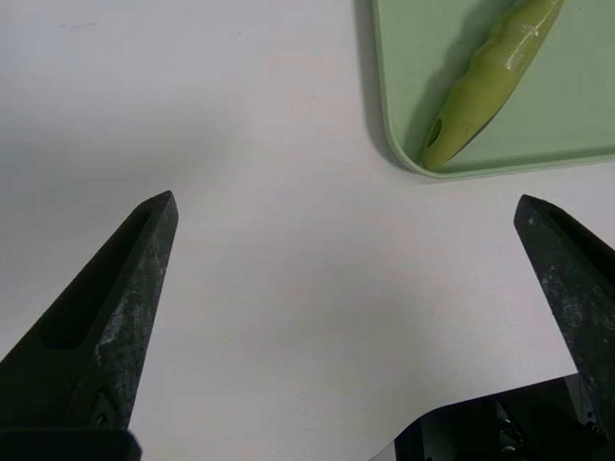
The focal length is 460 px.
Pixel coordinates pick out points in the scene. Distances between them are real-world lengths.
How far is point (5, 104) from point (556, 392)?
1.453ft

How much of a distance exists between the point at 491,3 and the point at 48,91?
24.9cm

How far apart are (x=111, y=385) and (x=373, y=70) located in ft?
0.73

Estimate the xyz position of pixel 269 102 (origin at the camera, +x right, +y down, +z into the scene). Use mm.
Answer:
(-20, -69, 244)

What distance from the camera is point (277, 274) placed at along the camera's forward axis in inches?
9.94

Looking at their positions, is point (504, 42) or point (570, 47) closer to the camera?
point (504, 42)

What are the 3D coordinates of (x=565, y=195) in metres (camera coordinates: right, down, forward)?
(0.167, -0.022, 0.290)

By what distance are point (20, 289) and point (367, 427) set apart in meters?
0.20

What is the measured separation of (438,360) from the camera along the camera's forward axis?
0.917 ft

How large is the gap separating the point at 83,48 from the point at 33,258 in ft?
0.35

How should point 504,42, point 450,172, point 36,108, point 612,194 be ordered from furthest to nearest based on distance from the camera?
point 612,194 > point 450,172 > point 504,42 > point 36,108

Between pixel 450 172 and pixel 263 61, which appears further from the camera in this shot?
pixel 450 172

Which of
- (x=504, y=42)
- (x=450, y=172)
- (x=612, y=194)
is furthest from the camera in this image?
(x=612, y=194)

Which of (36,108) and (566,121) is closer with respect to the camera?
(36,108)

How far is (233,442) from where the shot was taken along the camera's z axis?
255 mm

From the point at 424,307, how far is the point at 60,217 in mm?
206

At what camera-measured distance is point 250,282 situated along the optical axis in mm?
249

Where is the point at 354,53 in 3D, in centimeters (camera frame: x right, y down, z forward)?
(2.7, -9.9, 25.2)

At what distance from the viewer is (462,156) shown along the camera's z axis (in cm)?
26.8

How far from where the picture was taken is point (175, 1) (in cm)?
22.9

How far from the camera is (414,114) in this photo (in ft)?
0.85

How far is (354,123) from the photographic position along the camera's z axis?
25.5cm

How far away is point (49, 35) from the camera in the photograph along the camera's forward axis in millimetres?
218
